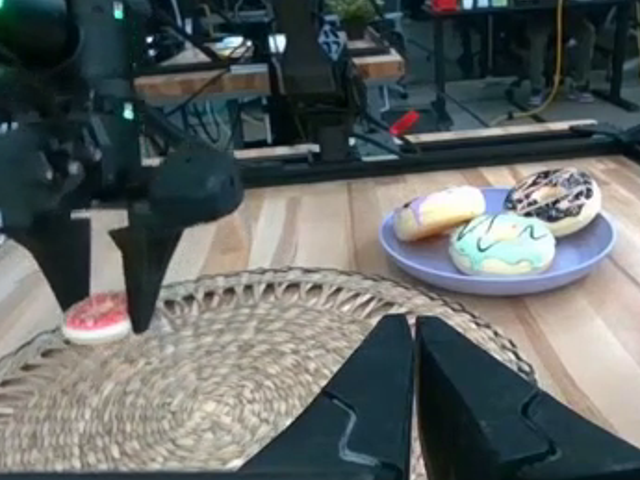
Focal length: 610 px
[request] Please estimate how far the purple plate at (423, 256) lies ahead of the gripper tips along its pointing axis. In meters, please.
[reply] 0.381 m.
